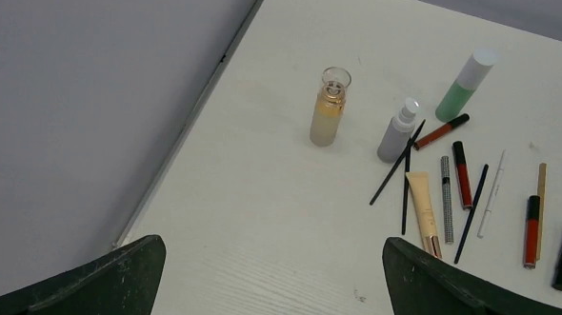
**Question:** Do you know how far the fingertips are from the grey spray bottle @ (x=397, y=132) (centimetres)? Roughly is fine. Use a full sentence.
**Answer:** From the end effector fingertips to the grey spray bottle @ (x=397, y=132) it is 35 cm.

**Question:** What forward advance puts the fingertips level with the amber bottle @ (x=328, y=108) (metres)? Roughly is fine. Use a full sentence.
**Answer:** Depth-wise, along the approach, the amber bottle @ (x=328, y=108) lies in front of the fingers by 0.29 m.

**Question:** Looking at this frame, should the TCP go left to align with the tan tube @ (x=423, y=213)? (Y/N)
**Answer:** N

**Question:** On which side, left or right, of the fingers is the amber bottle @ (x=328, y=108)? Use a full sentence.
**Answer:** To bring the tool in line with the amber bottle @ (x=328, y=108), nudge it right.

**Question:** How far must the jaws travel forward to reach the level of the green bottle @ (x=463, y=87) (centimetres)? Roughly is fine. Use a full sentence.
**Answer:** Along the tool axis, the green bottle @ (x=463, y=87) sits beyond the tool tip by 35 cm.

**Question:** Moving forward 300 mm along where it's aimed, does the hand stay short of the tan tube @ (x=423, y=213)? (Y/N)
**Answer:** N

